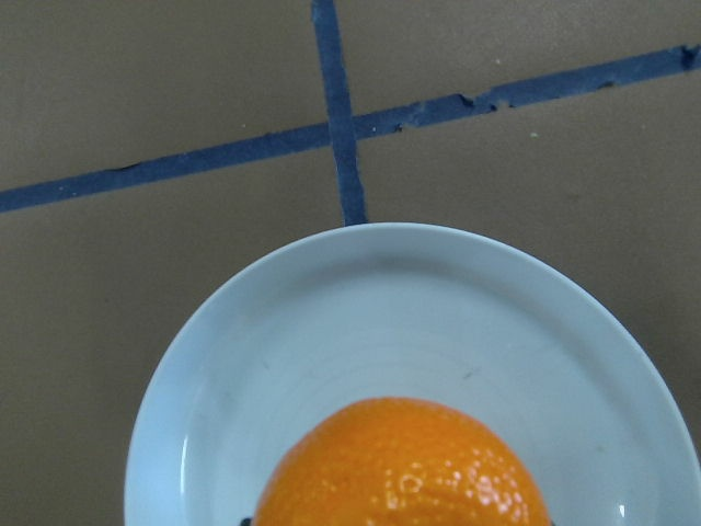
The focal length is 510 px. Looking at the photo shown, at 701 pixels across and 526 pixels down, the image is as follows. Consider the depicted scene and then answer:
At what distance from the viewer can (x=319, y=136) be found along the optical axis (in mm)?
204

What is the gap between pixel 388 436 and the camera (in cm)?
12.1

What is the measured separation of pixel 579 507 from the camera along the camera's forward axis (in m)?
0.171

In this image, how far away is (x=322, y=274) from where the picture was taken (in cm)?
18.9

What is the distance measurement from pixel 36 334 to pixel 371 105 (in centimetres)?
17.4

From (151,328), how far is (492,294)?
0.137 meters

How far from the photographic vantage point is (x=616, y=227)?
179 mm

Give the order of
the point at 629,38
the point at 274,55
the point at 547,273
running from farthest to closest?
the point at 274,55, the point at 629,38, the point at 547,273

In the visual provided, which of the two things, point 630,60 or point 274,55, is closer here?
point 630,60

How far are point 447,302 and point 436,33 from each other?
10.6cm

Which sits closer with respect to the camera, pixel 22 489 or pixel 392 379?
pixel 392 379

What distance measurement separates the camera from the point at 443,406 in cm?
18.1

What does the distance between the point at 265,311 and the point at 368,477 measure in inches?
3.62

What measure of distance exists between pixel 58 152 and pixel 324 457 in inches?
7.49

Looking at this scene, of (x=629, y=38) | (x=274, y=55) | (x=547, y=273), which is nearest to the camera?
(x=547, y=273)

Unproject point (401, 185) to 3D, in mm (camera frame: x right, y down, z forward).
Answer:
(19, -29, 196)

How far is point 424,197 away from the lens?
7.63 inches

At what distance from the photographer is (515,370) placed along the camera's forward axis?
179 mm

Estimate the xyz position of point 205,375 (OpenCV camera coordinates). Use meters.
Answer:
(-0.057, 0.044, 0.196)

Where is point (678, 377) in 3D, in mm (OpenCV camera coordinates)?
(110, 39, 170)

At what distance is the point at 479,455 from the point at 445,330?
0.069 meters

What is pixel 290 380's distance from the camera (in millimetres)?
195

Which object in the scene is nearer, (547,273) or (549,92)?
(547,273)
